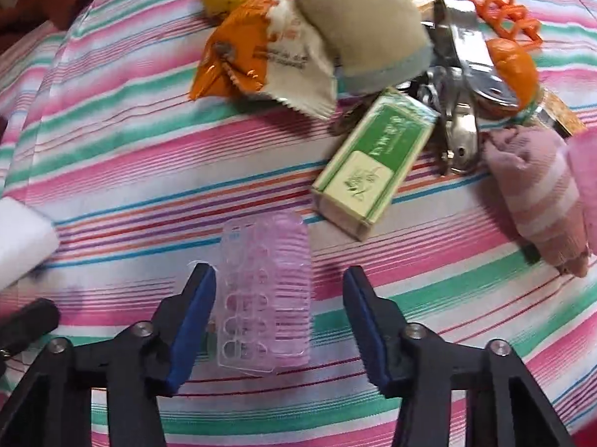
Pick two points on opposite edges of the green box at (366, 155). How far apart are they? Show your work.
True span: about 3.2 cm
Opposite edges: (343, 140), (403, 181)
Apparent span = sqrt((403 - 343)^2 + (181 - 140)^2) = 73 px
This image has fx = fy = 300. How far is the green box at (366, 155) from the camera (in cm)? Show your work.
Distance = focal length * true span / apparent span = 300 * 3.2 / 73 = 13.2 cm
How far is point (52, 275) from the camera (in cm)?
15.9
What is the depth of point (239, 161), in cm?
17.1
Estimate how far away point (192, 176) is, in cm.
17.2
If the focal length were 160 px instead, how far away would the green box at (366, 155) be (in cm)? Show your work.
Distance = focal length * true span / apparent span = 160 * 3.2 / 73 = 7.0 cm
